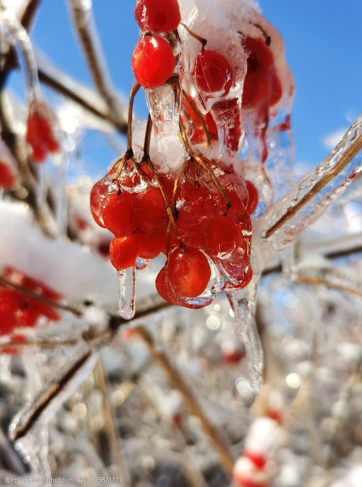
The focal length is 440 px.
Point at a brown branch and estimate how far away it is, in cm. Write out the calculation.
Location: (189, 400)
Opposite edges: (140, 326), (232, 476)
Span in pixels = √((232 - 140)² + (476 - 326)²) = 176 px
True span ≈ 9.5 cm
Depth = focal length · true span / span in pixels = 440 · 9.5 / 176 = 23.8 cm
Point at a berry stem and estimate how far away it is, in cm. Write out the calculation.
Location: (155, 172)
Opposite edges: (148, 115), (177, 234)
Span in pixels = √((177 - 148)² + (234 - 115)²) = 122 px
True span ≈ 2.4 cm
Depth = focal length · true span / span in pixels = 440 · 2.4 / 122 = 8.7 cm
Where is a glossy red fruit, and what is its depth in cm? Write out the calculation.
Location: (260, 75)
Opposite edges: (256, 38), (262, 102)
Span in pixels = √((262 - 256)² + (102 - 38)²) = 64 px
True span ≈ 1.4 cm
Depth = focal length · true span / span in pixels = 440 · 1.4 / 64 = 9.6 cm
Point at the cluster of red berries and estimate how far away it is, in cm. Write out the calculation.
Location: (189, 232)
Opposite edges: (90, 198), (248, 252)
Span in pixels = √((248 - 90)² + (252 - 198)²) = 167 px
True span ≈ 3.3 cm
Depth = focal length · true span / span in pixels = 440 · 3.3 / 167 = 8.7 cm
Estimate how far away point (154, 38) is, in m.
0.084
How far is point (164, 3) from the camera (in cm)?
8.3
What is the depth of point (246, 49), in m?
0.092
